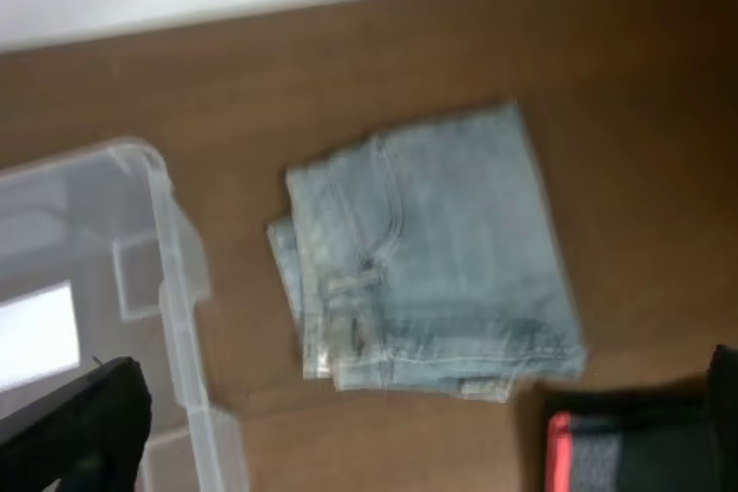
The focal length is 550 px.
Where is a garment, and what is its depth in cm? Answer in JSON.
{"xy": [419, 265], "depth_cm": 45.0}
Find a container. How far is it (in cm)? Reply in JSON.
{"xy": [44, 275], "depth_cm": 47.4}
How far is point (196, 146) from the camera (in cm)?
53.0
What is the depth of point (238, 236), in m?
0.497
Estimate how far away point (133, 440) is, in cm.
8.6
